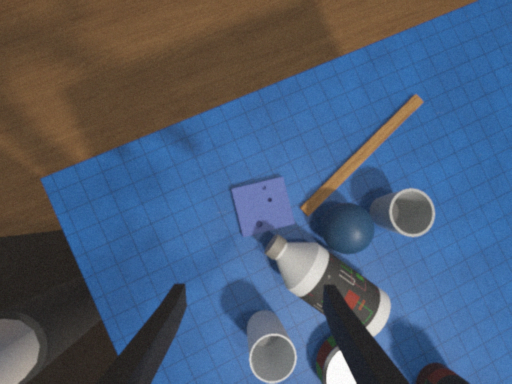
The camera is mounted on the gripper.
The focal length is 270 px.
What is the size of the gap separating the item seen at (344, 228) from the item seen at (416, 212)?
0.014 m
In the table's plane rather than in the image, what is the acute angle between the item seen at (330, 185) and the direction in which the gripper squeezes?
44°
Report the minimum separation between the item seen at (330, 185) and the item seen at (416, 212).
0.051 m
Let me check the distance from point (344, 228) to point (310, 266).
0.061 m
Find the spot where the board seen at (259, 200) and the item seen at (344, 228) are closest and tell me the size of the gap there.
0.034 m
